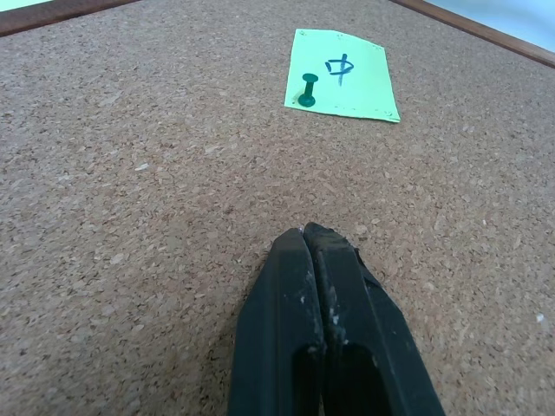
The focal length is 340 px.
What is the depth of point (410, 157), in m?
0.138
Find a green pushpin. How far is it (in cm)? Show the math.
Position in the image: (306, 91)
Edges: (305, 107), (309, 74)
Size in the image = √((309 − 305)² + (107 − 74)²) = 33 px
Real size ≈ 1.4 cm
Depth = focal length × real size / size in the image = 340 × 1.4 / 33 = 14.4 cm
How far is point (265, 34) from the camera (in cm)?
18.8
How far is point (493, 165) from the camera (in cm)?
14.2
